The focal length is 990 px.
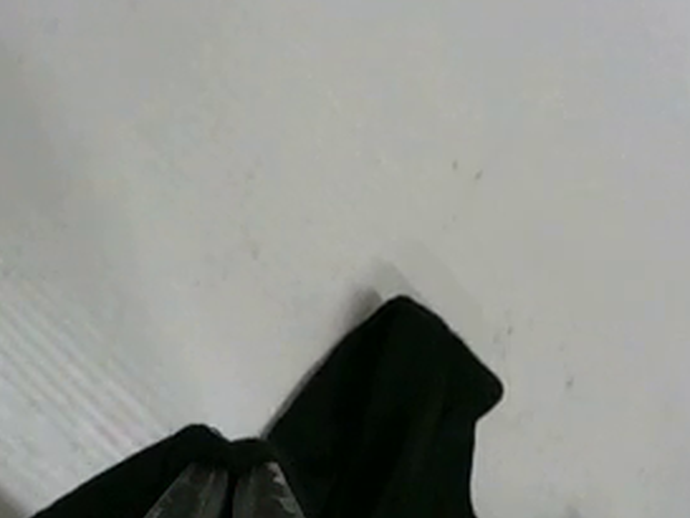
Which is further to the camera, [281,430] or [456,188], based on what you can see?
[456,188]

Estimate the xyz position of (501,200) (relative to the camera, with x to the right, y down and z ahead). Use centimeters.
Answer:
(5.7, -2.0, 37.4)

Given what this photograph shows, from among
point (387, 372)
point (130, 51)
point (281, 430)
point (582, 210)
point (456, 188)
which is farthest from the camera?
point (582, 210)

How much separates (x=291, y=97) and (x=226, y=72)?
0.080 ft

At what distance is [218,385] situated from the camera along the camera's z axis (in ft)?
0.98

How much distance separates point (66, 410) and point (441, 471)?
0.14 m

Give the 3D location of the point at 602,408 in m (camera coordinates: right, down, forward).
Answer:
(0.104, 0.061, 0.405)

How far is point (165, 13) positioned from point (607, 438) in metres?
0.24

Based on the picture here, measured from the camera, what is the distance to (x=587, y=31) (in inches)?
15.94

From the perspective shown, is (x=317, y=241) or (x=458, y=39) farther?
(x=458, y=39)

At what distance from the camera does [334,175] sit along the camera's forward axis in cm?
32.8

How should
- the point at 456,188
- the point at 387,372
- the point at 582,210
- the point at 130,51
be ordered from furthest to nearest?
the point at 582,210
the point at 456,188
the point at 387,372
the point at 130,51

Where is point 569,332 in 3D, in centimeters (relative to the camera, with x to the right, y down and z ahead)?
(8.8, 2.9, 39.4)

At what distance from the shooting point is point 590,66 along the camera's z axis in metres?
0.41

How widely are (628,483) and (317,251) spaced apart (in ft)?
0.61

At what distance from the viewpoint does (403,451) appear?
1.106 feet

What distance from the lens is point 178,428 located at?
0.29 meters

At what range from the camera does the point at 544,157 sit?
0.39m

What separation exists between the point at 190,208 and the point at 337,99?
0.07m

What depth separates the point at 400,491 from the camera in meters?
0.34

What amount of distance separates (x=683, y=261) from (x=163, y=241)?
0.818 feet

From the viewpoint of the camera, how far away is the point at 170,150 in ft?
0.96

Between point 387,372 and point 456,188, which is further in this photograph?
point 456,188
